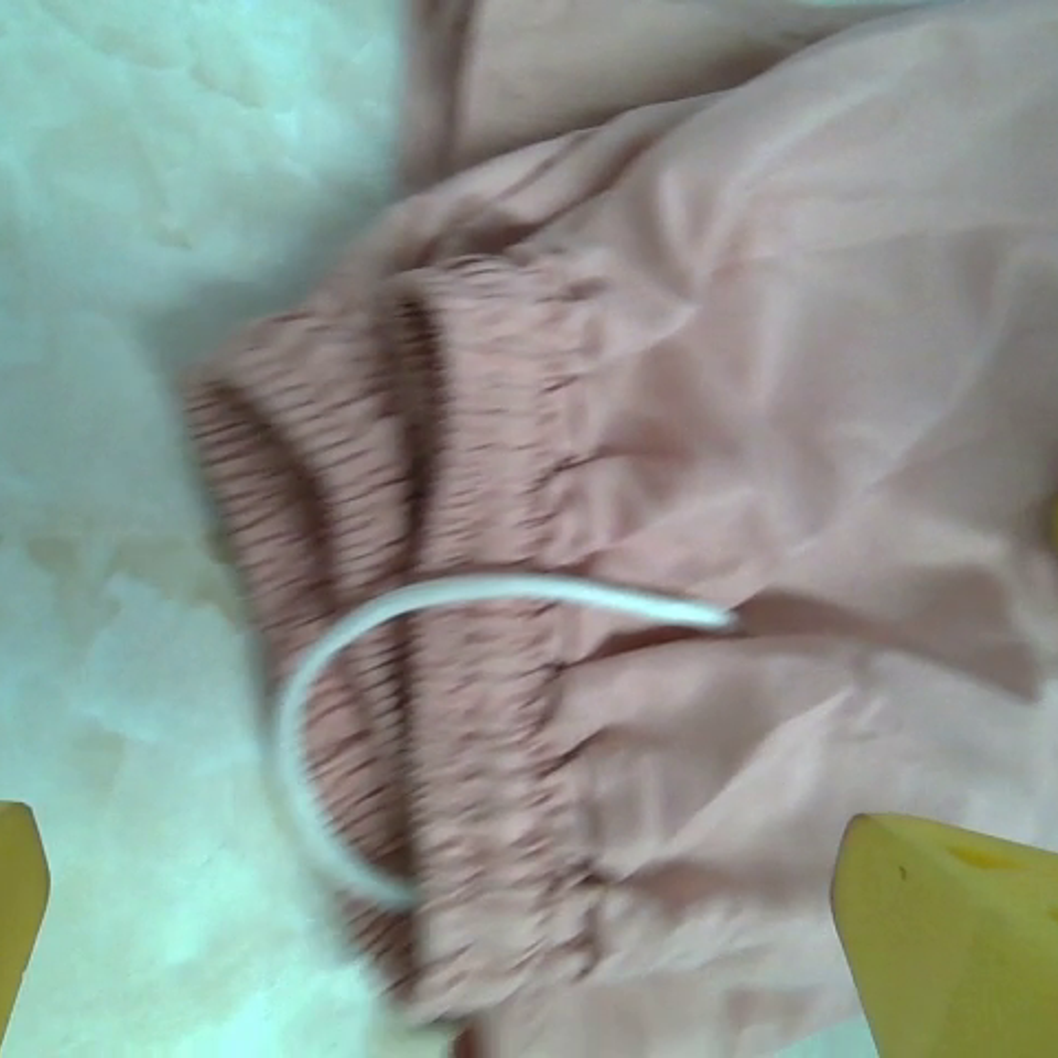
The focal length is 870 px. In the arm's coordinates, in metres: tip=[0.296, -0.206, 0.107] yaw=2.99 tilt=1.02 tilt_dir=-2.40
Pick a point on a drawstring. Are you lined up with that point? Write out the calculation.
Drawstring: at (347, 869)
Where the gripper would land if lowered vertically: (71, 819)
Gap right in the image ≈ 0.062 m
Gap up in the image ≈ -0.012 m
Image right, in the arm's axes = (cos(yaw), sin(yaw)) = (cos(2.99), sin(2.99)) = (-0.989, 0.151)
Image up, in the arm's axes = (-sin(yaw), cos(yaw)) = (-0.151, -0.989)
Move = gap right * image right + gap up * image up = 0.062 * (-0.989, 0.151) + (-0.012) * (-0.151, -0.989) = (-0.060, 0.021) m
New position = tip + move = (0.296, -0.206) + (-0.060, 0.021) = (0.236, -0.185) m
Length of the move = sqrt((-0.060)^2 + 0.021^2) = 0.064 m
Lined up (within 0.02 m)? 0.064 >= 0.02, so no
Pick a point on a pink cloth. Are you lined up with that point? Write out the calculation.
Pink cloth: at (772, 347)
Where the gripper would land if lowered vertically: (71, 819)
Gap right in the image ≈ 0.144 m
Gap up in the image ≈ 0.121 m
Image right, in the arm's axes = (cos(yaw), sin(yaw)) = (cos(2.99), sin(2.99)) = (-0.989, 0.151)
Image up, in the arm's axes = (-sin(yaw), cos(yaw)) = (-0.151, -0.989)
Move = gap right * image right + gap up * image up = 0.144 * (-0.989, 0.151) + 0.121 * (-0.151, -0.989) = (-0.161, -0.098) m
New position = tip + move = (0.296, -0.206) + (-0.161, -0.098) = (0.135, -0.304) m
Length of the move = sqrt((-0.161)^2 + (-0.098)^2) = 0.188 m
Lined up (within 0.02 m)? 0.188 >= 0.02, so no
